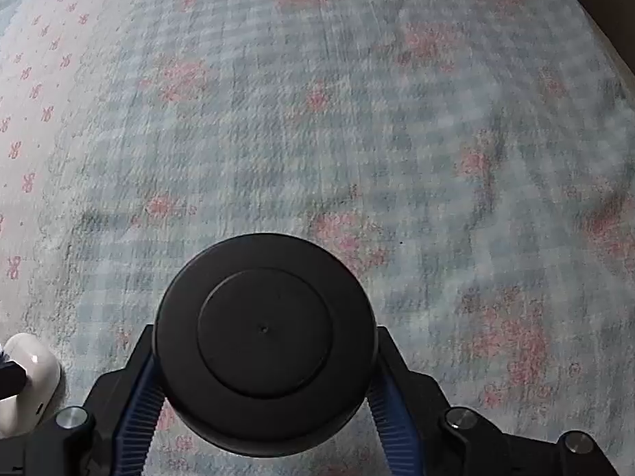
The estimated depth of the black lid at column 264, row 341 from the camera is four inches.
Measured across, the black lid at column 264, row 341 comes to two inches.
